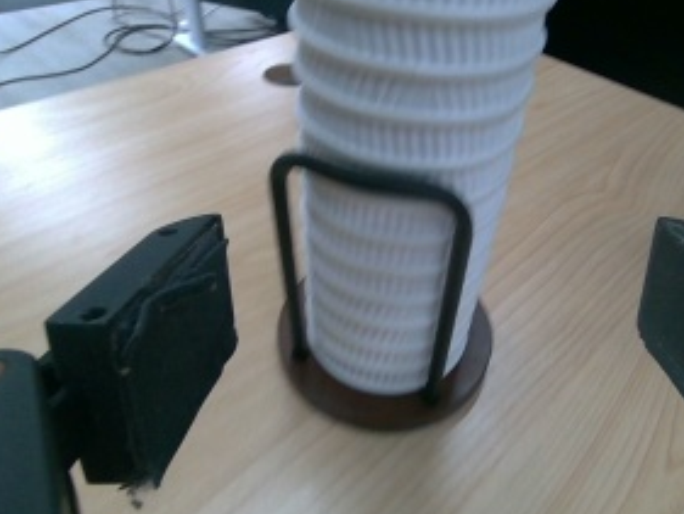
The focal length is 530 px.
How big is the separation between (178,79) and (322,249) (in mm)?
350

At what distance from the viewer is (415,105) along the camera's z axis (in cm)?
14.5

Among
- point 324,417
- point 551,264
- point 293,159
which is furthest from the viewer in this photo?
point 551,264

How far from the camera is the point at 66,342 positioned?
71mm

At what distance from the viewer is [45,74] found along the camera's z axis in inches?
71.74

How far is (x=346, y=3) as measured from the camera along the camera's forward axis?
131 millimetres

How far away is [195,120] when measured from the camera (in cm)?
43.5

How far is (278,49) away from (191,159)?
8.04 inches

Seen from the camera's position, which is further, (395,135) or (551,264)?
(551,264)

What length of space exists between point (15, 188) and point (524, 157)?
35.7 cm

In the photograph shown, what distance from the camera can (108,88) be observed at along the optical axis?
0.469 metres

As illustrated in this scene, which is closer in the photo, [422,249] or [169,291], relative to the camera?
[169,291]

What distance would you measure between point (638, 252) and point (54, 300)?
0.345 metres

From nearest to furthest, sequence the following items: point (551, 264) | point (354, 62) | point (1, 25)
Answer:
point (354, 62) < point (551, 264) < point (1, 25)

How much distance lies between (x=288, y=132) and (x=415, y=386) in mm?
256

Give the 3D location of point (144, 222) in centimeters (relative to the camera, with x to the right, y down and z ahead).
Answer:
(-12.0, -2.1, 34.2)

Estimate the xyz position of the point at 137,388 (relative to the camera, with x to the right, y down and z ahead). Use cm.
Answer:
(-2.7, 1.8, 7.4)

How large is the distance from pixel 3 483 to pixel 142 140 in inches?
15.37

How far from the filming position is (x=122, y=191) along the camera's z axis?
365 mm

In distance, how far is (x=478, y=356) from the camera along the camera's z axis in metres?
0.251

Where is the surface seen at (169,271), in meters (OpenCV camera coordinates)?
(-0.026, 0.002, 0.083)

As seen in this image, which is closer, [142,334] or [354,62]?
[142,334]

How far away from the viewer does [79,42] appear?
200.1 cm
